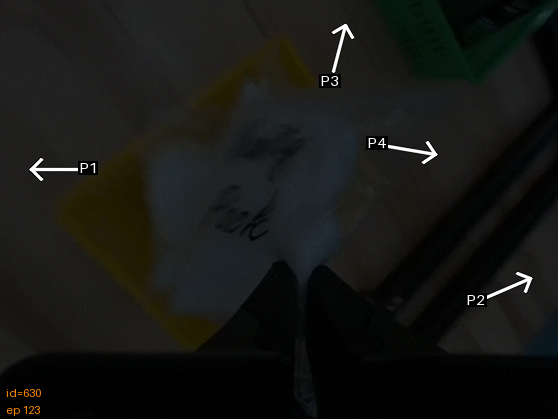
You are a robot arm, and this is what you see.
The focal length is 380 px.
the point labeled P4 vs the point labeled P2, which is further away the point labeled P2
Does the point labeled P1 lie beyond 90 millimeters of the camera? yes
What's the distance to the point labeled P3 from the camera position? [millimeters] 291 millimeters
